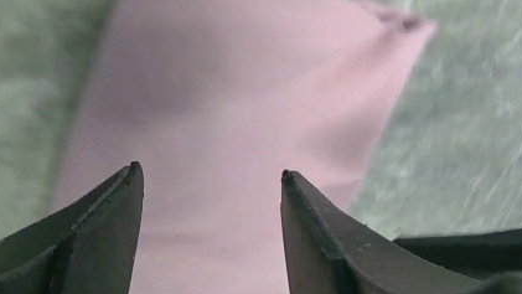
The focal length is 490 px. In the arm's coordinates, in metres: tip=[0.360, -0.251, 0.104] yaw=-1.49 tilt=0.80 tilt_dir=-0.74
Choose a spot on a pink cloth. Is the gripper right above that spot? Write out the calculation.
Pink cloth: at (238, 73)
Where the gripper would land: (97, 100)
Gap right in the picture ~ 0.070 m
Gap up in the picture ~ 0.003 m
Picture right, in the arm's axes = (cos(yaw), sin(yaw)) = (cos(-1.49), sin(-1.49)) = (0.081, -0.997)
Picture up, in the arm's axes = (-sin(yaw), cos(yaw)) = (0.997, 0.081)
Move = gap right * picture right + gap up * picture up = 0.070 * (0.081, -0.997) + 0.003 * (0.997, 0.081) = (0.009, -0.070) m
Goal = tip + move = (0.360, -0.251) + (0.009, -0.070) = (0.369, -0.321) m
Distance to move = sqrt(0.009**2 + (-0.070)**2) = 0.071 m
Lined up (within 0.02 m)? 0.071 >= 0.02, so no
